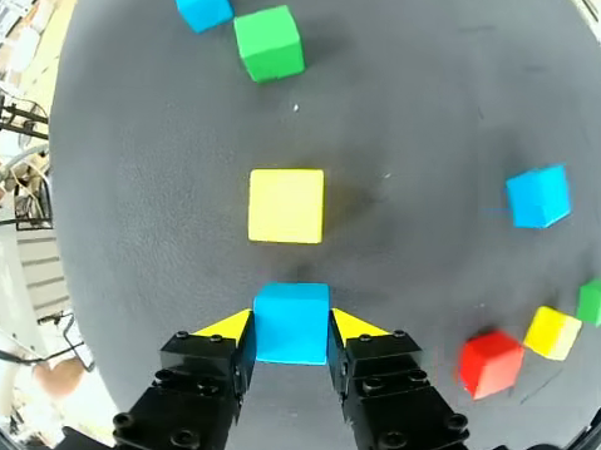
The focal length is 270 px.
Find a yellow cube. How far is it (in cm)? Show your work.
Position in the image: (285, 207)
Edge pixels: (250, 206), (323, 206)
Span in the image = 323 − 250 = 73 px
Actual span ≈ 3.0 cm
Depth = focal length × actual span / span in the image = 270 × 3.0 / 73 = 11.1 cm
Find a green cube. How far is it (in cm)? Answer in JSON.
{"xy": [269, 38], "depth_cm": 10.9}
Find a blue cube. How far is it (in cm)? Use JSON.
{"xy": [201, 0], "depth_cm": 11.5}
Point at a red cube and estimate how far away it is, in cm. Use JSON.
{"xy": [491, 357], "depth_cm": 10.2}
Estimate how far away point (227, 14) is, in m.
0.14
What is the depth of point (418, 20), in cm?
13.0
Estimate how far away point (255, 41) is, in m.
0.11
